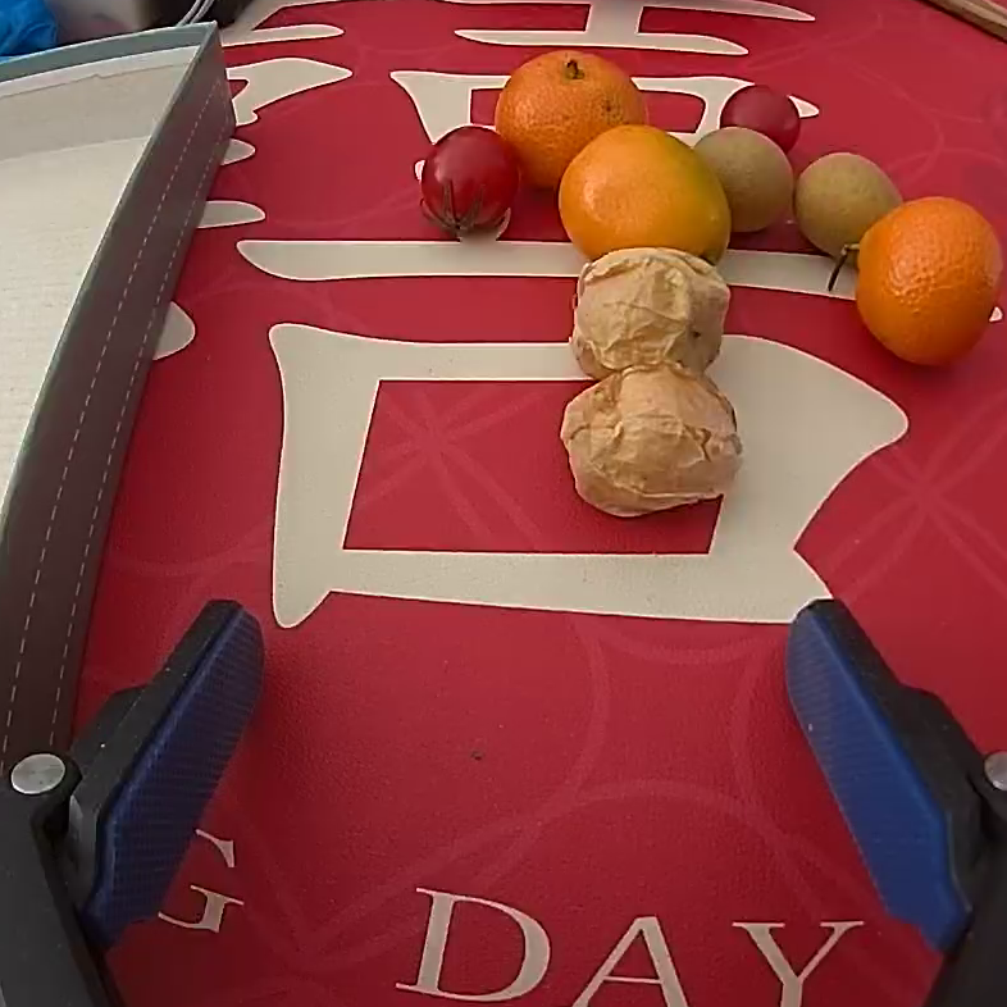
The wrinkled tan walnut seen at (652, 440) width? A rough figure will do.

3 cm

